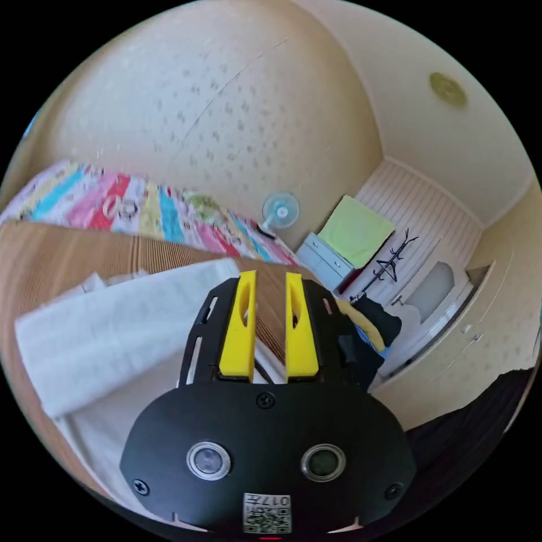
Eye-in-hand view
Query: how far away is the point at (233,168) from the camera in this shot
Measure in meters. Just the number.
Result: 1.21
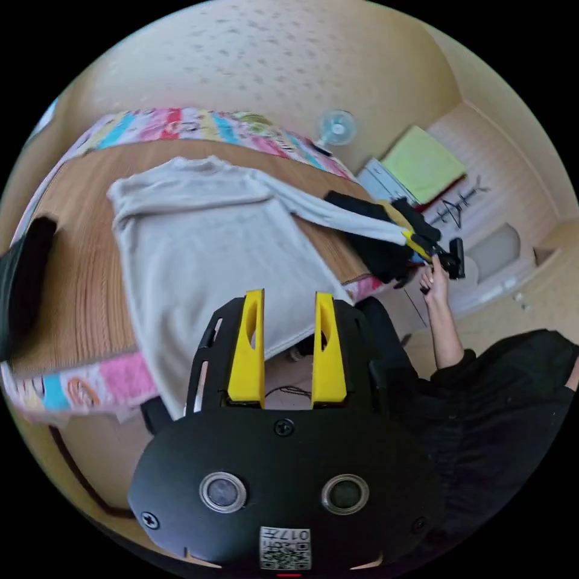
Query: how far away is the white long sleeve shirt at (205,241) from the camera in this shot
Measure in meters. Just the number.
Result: 0.34
